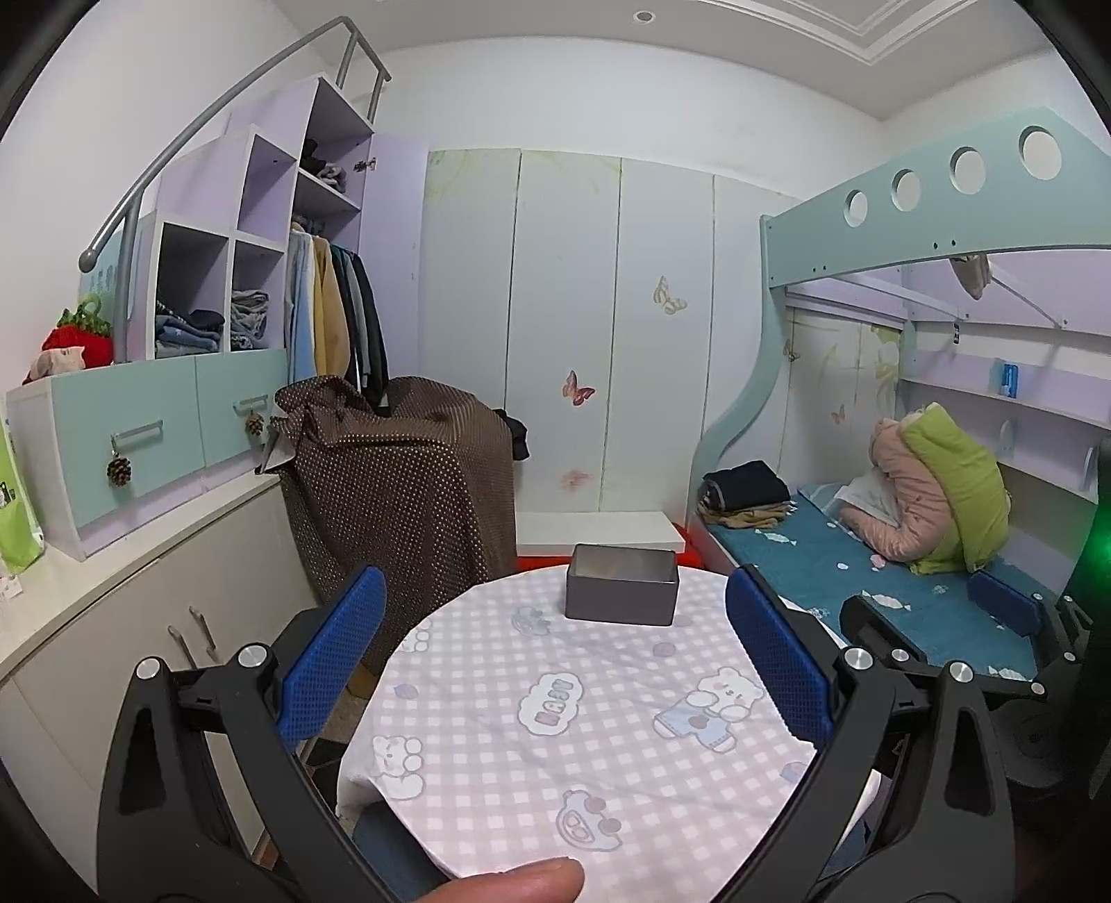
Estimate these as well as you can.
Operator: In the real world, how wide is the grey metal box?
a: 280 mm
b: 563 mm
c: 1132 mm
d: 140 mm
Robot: d
